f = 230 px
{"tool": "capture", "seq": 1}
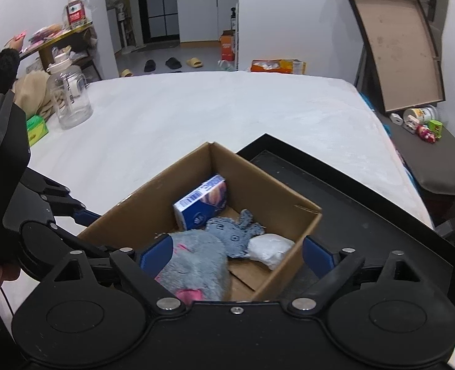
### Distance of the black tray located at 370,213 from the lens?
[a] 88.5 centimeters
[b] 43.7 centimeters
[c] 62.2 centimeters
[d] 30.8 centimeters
[d]

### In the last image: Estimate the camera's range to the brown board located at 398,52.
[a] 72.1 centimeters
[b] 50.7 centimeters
[b]

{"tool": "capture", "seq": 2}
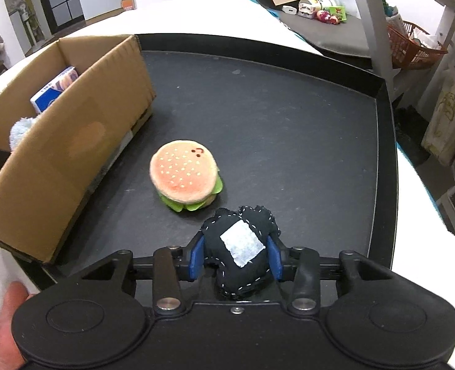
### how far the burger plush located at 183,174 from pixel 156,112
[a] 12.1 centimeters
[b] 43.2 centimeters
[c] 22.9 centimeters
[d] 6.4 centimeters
[a]

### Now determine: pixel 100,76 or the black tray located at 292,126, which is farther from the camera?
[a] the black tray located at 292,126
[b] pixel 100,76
[a]

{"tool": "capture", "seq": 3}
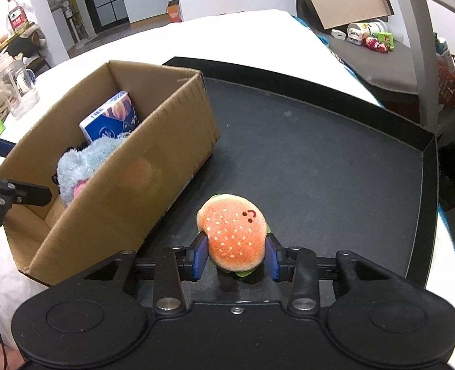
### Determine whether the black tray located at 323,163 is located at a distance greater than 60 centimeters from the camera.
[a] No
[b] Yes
[a]

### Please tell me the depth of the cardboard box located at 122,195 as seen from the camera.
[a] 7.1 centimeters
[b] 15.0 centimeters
[b]

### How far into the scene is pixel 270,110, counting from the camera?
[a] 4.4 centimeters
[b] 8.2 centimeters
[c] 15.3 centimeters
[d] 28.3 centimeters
[d]

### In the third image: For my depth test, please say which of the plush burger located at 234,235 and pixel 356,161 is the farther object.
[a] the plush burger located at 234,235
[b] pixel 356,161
[b]

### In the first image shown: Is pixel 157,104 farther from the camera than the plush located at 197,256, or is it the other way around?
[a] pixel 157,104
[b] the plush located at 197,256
[a]

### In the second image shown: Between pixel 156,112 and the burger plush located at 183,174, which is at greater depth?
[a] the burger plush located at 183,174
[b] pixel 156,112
[b]

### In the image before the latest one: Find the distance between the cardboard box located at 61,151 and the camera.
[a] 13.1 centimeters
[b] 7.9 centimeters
[a]

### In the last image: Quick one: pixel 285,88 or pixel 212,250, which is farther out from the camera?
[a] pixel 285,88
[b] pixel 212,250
[a]

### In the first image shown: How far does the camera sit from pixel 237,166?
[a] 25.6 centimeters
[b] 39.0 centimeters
[a]

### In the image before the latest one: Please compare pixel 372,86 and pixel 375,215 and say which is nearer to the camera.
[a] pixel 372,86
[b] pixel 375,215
[b]

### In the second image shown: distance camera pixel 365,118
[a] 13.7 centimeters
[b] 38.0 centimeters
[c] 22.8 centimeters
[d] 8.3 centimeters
[c]

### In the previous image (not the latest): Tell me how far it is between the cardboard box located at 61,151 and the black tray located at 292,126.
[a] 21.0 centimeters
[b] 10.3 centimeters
[a]

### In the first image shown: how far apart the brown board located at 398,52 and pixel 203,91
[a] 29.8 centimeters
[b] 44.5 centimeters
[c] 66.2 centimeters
[c]

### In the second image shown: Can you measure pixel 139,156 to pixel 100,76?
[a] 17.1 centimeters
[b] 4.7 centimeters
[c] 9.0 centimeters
[c]

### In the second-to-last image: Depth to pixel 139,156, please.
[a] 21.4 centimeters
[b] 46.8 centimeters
[a]

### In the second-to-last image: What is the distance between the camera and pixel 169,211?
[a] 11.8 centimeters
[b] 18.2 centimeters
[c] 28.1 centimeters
[b]

